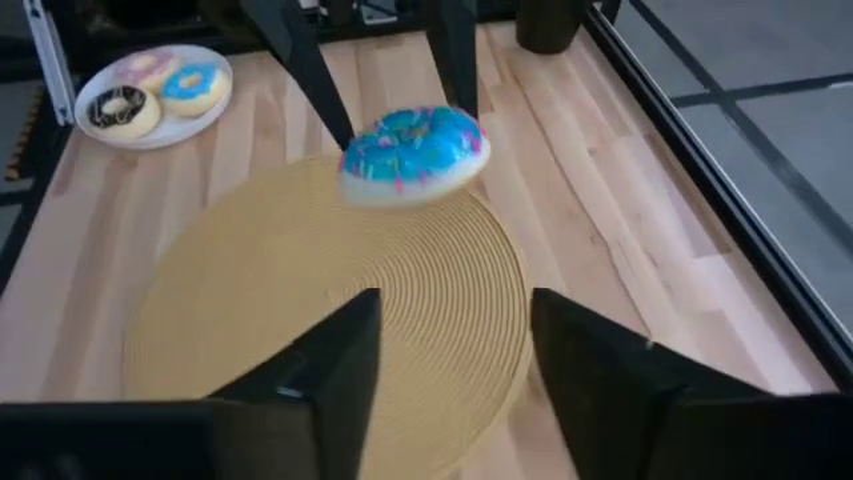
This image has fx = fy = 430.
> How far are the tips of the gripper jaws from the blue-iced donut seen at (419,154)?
The straight-line distance between the gripper tips and the blue-iced donut seen at (419,154) is 44 mm.
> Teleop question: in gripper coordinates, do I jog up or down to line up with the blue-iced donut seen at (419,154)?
In the tool frame, pointing straight at the blue-iced donut seen at (419,154) requires the gripper to move up.
